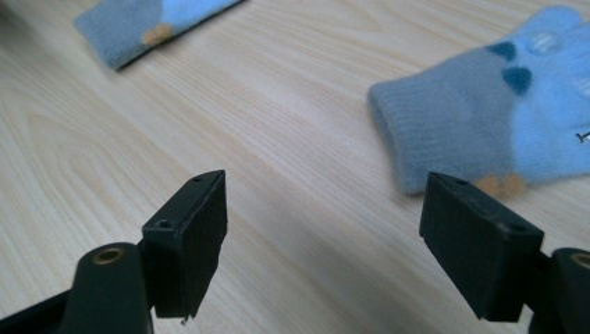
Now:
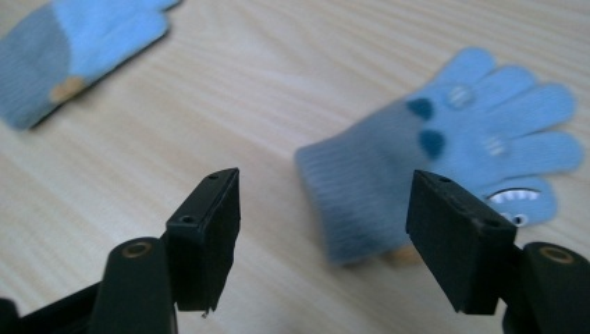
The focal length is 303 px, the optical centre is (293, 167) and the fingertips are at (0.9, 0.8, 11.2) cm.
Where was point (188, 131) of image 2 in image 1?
[262, 75]
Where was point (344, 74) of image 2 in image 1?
[418, 31]
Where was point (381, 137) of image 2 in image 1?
[461, 75]
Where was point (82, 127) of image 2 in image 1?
[163, 70]
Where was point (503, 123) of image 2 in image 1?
out of view
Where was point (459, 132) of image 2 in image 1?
[546, 74]
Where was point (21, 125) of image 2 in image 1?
[112, 63]
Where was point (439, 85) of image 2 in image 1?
[521, 35]
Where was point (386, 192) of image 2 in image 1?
[466, 124]
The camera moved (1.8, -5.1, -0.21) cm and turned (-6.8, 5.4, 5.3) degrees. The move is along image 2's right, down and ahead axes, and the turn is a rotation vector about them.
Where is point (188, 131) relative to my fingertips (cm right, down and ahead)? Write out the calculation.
Match in image 1: (262, 75)
Lens distortion: small
With the camera's turn undone = (262, 75) rotated by (6.8, -5.4, -5.3) degrees = (220, 37)
Disparity in y = 37 - 131 = -94 px
Pixels from centre = 37 - 167 = -130 px
Depth = (focal length * move down - pixels from centre * move ahead) / disparity = (303 * (-5.1) - (-130) * (-0.21)) / (-94) = (-1545.3 - 27.3) / (-94) = -1572.6 / (-94) = 16.7 cm
Right of the camera = (x - centre x) * depth / focal length = (188 - 293) * 16.7 / 303 = -5.8 cm
Down from the camera = (y - centre y) * depth / focal length = (131 - 167) * 16.7 / 303 = -2.0 cm
Offset = (right, down, depth) - fingertips = (-5.8, -2.0, 16.7) - (0.9, 0.8, 11.2) = (-6.7, -2.8, 5.5) cm
Between the fingers? no
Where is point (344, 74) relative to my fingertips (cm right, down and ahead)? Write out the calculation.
Match in image 1: (418, 31)
Lens distortion: small
With the camera's turn undone = (418, 31) rotated by (6.8, -5.4, -5.3) degrees = (378, -20)
Disparity in y = -20 - 74 = -94 px
Pixels from centre = -20 - 167 = -187 px
Depth = (focal length * move down - pixels from centre * move ahead) / disparity = (303 * (-5.1) - (-187) * (-0.21)) / (-94) = (-1545.3 - 39.27) / (-94) = -1584.57 / (-94) = 16.9 cm
Right of the camera = (x - centre x) * depth / focal length = (344 - 293) * 16.9 / 303 = 2.8 cm
Down from the camera = (y - centre y) * depth / focal length = (74 - 167) * 16.9 / 303 = -5.2 cm
Offset = (right, down, depth) - fingertips = (2.8, -5.2, 16.9) - (0.9, 0.8, 11.2) = (1.9, -6.0, 5.7) cm
Between the fingers? no
